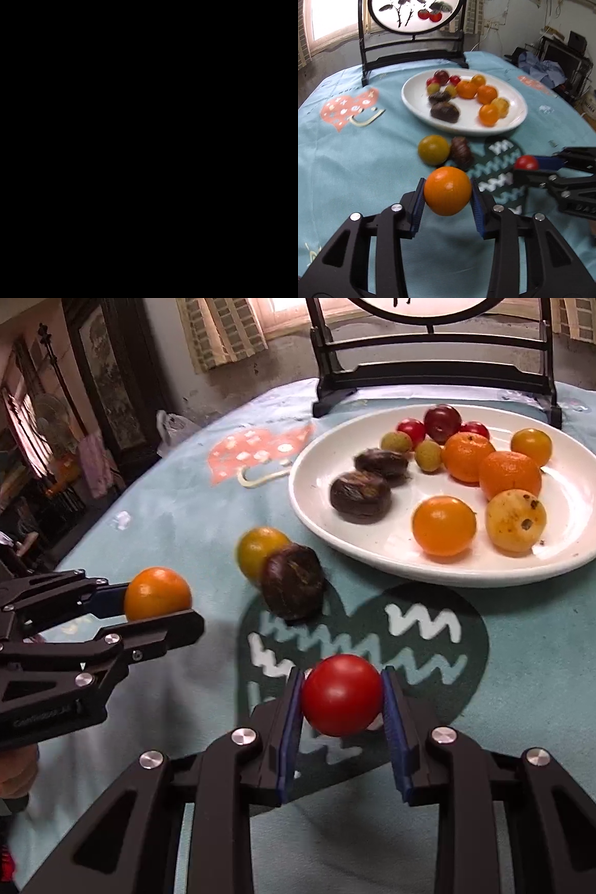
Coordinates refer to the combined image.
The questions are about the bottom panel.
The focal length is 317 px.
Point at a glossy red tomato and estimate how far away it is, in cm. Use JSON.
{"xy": [342, 693], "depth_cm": 10.2}
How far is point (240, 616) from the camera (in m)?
0.196
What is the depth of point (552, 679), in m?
0.125
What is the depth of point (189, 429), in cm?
98.7
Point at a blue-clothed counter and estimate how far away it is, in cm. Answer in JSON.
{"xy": [580, 672], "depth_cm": 12.1}
